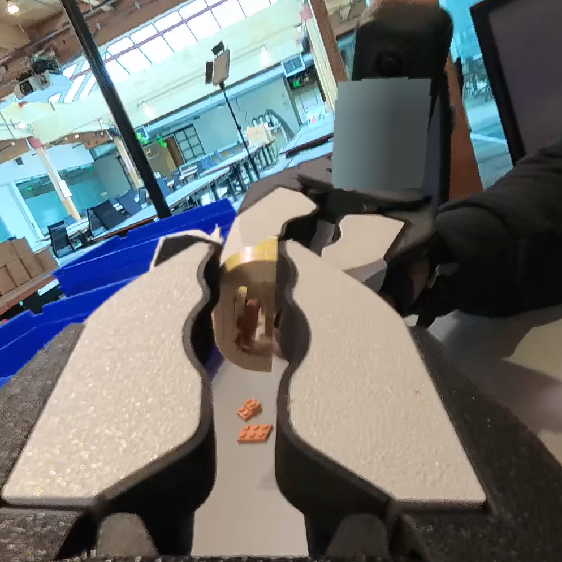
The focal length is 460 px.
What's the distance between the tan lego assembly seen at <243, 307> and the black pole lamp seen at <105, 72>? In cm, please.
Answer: 161.8 cm
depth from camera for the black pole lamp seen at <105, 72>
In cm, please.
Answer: 148.0 cm
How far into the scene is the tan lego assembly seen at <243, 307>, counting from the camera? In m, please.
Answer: 0.137 m
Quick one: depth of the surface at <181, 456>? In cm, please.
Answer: 6.7 cm
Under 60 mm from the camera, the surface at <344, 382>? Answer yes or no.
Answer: No
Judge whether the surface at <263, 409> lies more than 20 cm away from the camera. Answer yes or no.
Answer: Yes
